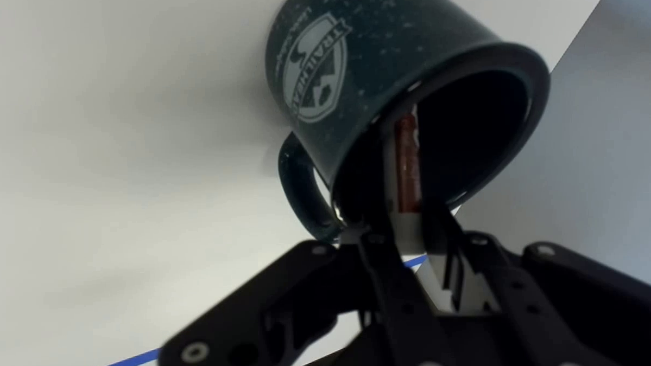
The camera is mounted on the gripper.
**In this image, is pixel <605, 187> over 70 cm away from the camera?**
Yes.

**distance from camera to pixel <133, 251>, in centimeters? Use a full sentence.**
The distance between the lens and pixel <133, 251> is 26 cm.

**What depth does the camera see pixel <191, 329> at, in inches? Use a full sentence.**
Relative to the camera, pixel <191, 329> sits at a depth of 4 in.

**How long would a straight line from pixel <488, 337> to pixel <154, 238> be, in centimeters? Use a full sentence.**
The segment joining pixel <488, 337> and pixel <154, 238> has a length of 23 cm.

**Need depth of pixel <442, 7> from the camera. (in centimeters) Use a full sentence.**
The camera sees pixel <442, 7> at a depth of 15 cm.

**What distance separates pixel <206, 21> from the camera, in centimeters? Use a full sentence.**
The depth of pixel <206, 21> is 17 cm.

